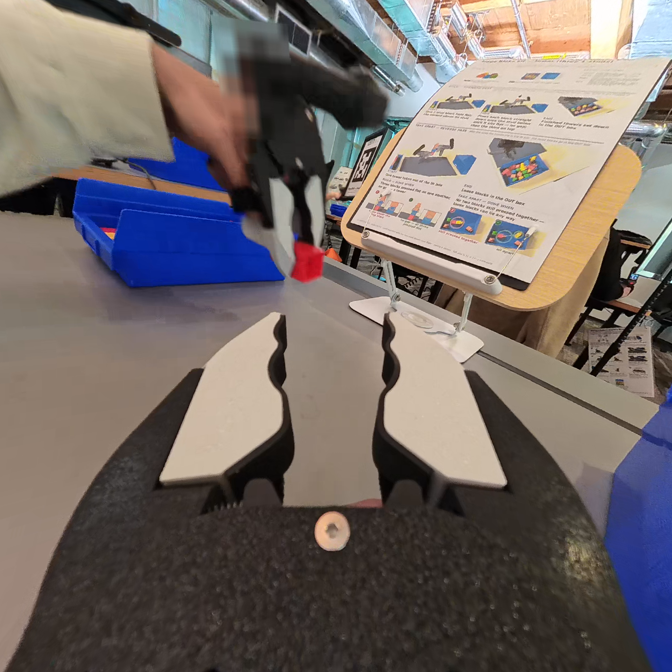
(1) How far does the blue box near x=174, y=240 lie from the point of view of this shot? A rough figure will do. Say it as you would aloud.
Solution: thirty-eight centimetres
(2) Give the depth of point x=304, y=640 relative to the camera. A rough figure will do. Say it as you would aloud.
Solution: four centimetres
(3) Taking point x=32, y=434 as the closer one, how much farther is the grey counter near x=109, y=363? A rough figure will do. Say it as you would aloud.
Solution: seven centimetres
